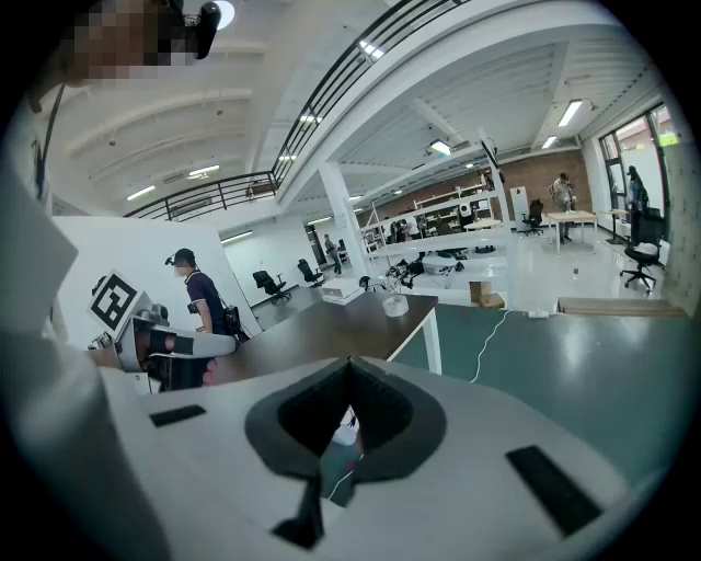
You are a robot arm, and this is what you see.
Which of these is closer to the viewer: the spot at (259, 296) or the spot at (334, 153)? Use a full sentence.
Of the spot at (259, 296) and the spot at (334, 153), the shallower in depth is the spot at (334, 153).
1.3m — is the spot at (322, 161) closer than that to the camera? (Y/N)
N.
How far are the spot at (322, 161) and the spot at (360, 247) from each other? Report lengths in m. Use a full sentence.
The 3D distance between the spot at (322, 161) and the spot at (360, 247) comes to 1.55m.
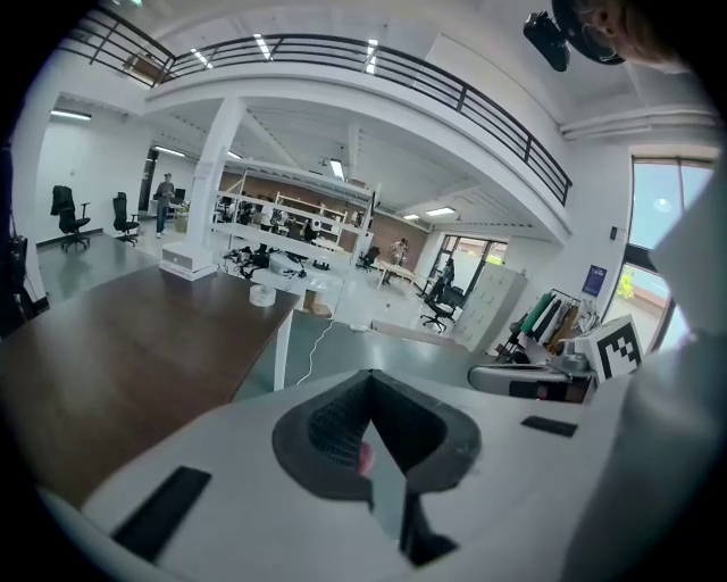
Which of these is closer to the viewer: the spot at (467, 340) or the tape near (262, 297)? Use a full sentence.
Of the spot at (467, 340) and the tape near (262, 297), the shallower in depth is the tape near (262, 297).
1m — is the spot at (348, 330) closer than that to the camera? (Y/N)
N.
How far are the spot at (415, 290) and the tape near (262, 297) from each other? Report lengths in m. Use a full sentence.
The 3D distance between the spot at (415, 290) and the tape near (262, 297) comes to 5.72m.
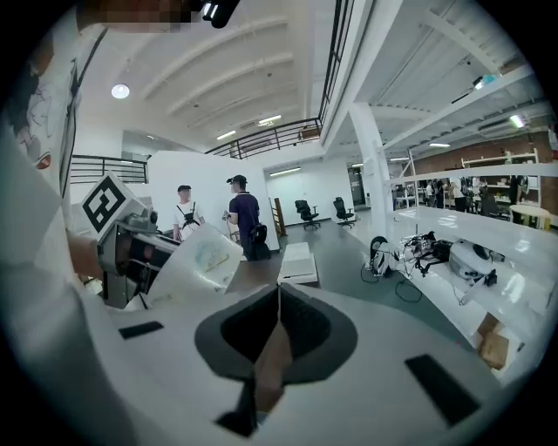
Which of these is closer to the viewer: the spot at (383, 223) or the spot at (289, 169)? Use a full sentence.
Of the spot at (383, 223) and the spot at (289, 169), the shallower in depth is the spot at (383, 223).
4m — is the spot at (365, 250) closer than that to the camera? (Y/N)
Y.
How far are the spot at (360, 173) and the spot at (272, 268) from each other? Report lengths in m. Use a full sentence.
The 3D distance between the spot at (360, 173) and the spot at (272, 268) comes to 7.04m.
